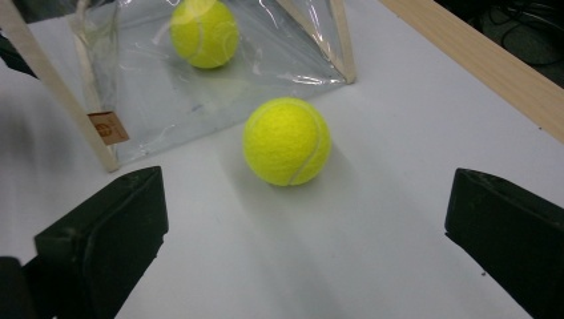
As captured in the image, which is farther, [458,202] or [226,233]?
[226,233]

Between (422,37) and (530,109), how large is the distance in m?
0.137

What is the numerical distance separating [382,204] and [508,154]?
0.129 m

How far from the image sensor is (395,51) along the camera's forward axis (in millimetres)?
326

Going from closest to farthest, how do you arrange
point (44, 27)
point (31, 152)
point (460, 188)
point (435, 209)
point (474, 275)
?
point (460, 188)
point (474, 275)
point (435, 209)
point (31, 152)
point (44, 27)

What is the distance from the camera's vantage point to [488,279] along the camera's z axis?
7.92 inches

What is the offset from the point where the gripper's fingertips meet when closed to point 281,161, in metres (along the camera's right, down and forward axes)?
(-0.009, -0.005, 0.082)

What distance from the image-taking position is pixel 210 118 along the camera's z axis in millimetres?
277

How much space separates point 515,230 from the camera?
6.8 cm

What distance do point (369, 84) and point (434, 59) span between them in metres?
0.088

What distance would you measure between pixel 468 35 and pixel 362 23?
147mm

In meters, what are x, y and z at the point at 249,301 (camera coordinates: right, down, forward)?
(-0.022, 0.097, 0.196)

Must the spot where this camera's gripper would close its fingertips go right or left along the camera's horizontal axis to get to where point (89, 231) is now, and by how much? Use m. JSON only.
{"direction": "left", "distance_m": 0.046}

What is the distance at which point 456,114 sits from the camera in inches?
10.92

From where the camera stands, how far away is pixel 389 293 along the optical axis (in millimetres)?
197

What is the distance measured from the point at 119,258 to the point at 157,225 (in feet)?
0.056

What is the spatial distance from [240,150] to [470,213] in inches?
7.89

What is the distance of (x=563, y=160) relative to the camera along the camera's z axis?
25.0cm

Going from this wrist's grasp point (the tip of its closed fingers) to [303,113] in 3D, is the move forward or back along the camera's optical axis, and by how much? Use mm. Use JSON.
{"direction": "forward", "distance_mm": 87}

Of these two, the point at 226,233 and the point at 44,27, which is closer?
the point at 226,233

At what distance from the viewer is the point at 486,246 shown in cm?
7.6

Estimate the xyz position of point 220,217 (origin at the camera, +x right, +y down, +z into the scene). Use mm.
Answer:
(-48, 46, 226)

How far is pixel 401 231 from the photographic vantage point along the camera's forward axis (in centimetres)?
21.9

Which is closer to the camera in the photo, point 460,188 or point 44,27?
point 460,188

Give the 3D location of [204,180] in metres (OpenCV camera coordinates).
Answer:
(-0.065, 0.018, 0.243)

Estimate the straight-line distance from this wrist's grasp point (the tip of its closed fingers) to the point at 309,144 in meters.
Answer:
0.084

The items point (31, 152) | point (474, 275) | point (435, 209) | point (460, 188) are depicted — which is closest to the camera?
point (460, 188)
